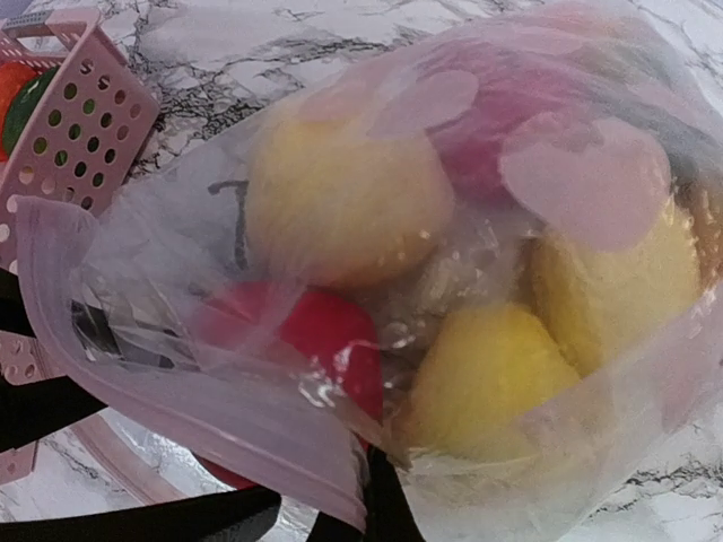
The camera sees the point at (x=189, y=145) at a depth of 20.4 cm.
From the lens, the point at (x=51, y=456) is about 17.8 cm away.
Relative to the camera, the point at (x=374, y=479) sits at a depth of 7.6 cm.
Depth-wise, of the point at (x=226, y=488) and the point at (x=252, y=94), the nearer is the point at (x=226, y=488).
